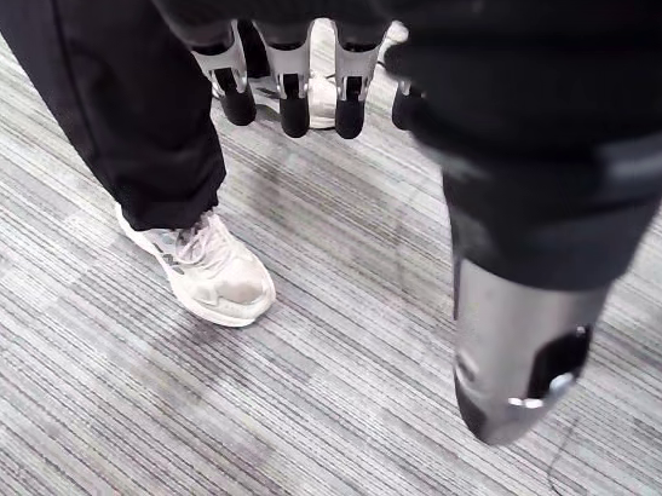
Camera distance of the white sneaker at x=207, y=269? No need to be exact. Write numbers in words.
eighteen inches
